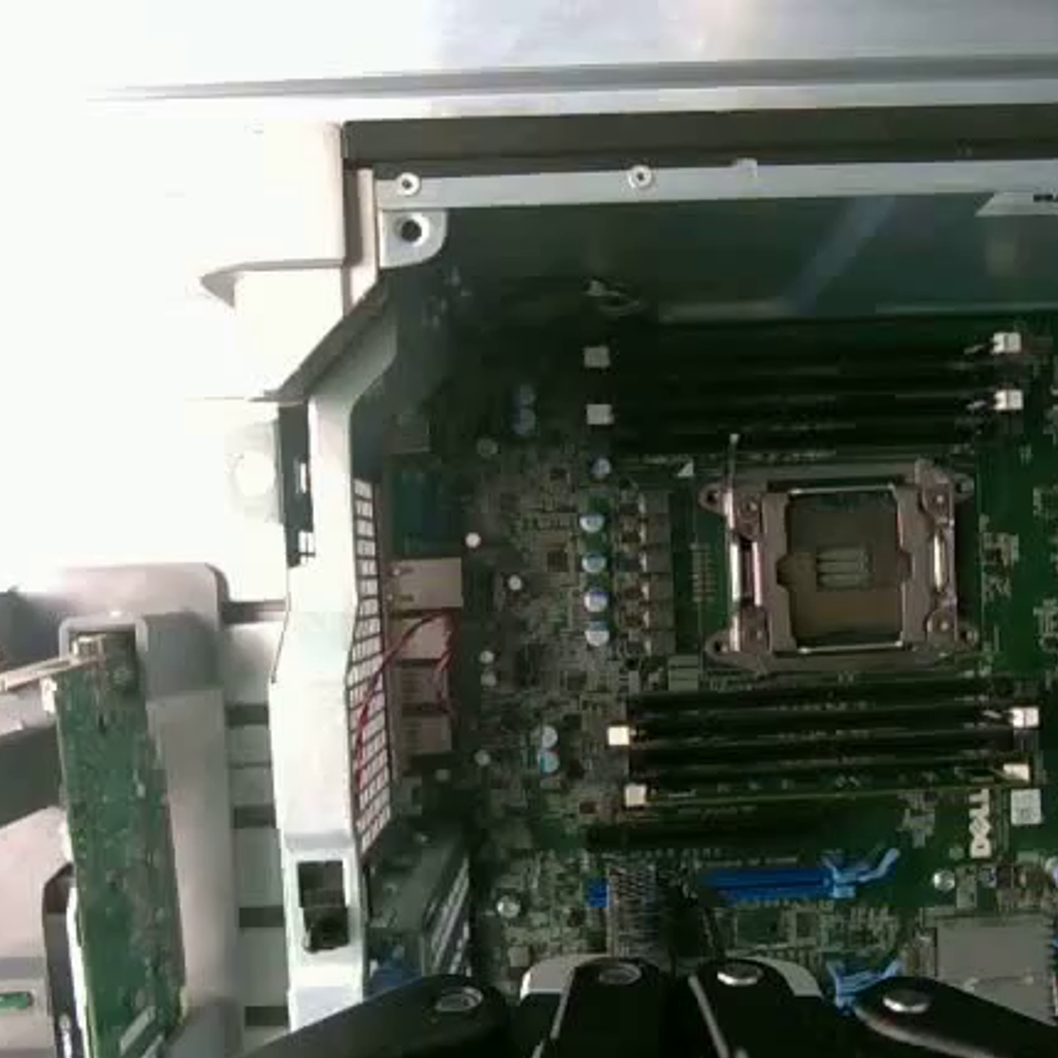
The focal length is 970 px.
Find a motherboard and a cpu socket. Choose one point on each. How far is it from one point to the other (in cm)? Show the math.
Motherboard: at (802, 654), depth ≈ 35.8 cm
Cpu socket: at (842, 553), depth ≈ 35.9 cm
Offset across the image ≈ 4.0 cm
Depth offset = 35.9 - 35.8 = 0.1 cm
Total distance = sqrt(offset across the image^2 + depth offset^2) = sqrt(4.0^2 + 0.1^2) = 4.0 cm
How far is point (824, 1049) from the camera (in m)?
0.091
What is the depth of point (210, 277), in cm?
21.2
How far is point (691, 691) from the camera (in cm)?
35.9
